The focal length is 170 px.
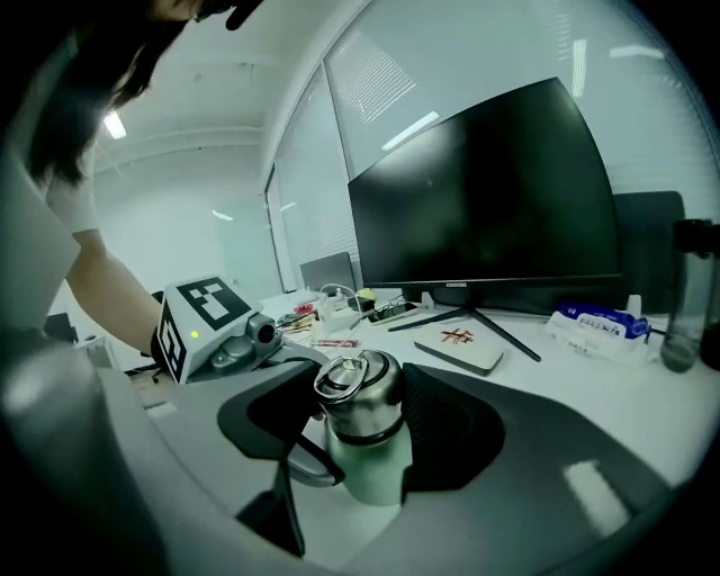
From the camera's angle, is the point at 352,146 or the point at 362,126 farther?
the point at 352,146

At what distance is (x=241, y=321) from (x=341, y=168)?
90.8 centimetres

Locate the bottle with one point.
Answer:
(372, 478)

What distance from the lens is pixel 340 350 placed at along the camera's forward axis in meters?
0.380

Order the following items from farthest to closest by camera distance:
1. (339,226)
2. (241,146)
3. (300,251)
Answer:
(241,146) > (300,251) > (339,226)

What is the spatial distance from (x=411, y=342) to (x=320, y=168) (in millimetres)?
1115

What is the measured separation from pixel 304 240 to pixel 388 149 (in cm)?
103.6

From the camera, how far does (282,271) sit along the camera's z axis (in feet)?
7.740

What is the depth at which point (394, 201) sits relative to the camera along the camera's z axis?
41.1 centimetres

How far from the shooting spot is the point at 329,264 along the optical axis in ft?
3.353

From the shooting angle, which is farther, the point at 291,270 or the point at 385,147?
the point at 291,270

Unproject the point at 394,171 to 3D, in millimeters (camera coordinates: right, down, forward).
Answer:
(87, -279, 388)

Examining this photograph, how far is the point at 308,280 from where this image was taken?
54.26 inches

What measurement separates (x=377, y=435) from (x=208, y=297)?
16.2 centimetres

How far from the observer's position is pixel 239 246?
2.208 metres

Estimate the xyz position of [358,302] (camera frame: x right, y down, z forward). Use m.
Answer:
(-0.006, 0.070, 0.538)

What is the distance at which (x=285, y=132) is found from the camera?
4.274 ft

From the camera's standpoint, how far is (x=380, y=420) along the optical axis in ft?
0.257
